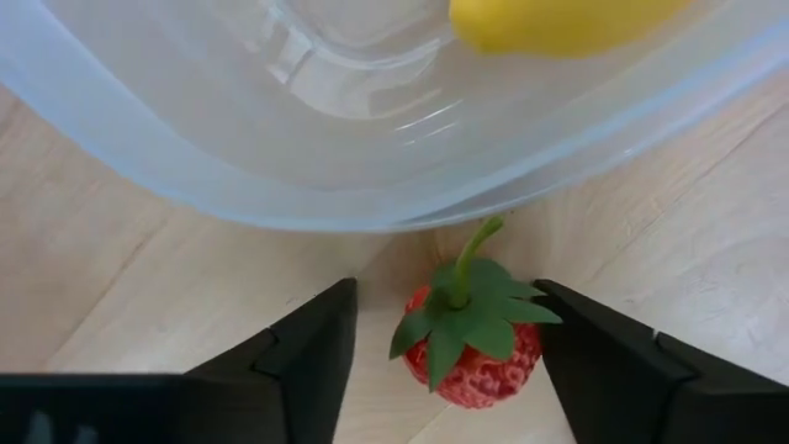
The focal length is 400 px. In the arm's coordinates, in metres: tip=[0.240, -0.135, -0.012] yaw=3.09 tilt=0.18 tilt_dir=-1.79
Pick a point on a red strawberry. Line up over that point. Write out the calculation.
Red strawberry: at (475, 345)
Where the gripper would land: (435, 295)
Error right in the image ~ 0.006 m
Error up in the image ~ -0.002 m
Image right, in the arm's axes = (cos(yaw), sin(yaw)) = (cos(3.09), sin(3.09)) = (-0.999, 0.052)
Image up, in the arm's axes = (-sin(yaw), cos(yaw)) = (-0.052, -0.999)
Move = error right * image right + error up * image up = 0.006 * (-0.999, 0.052) + (-0.002) * (-0.052, -0.999) = (-0.006, 0.002) m
New position = tip + move = (0.240, -0.135) + (-0.006, 0.002) = (0.234, -0.133) m
Length of the move = sqrt((-0.006)**2 + 0.002**2) = 0.006 m
Lined up before moving (within 0.02 m)? 0.006 < 0.02, so yes
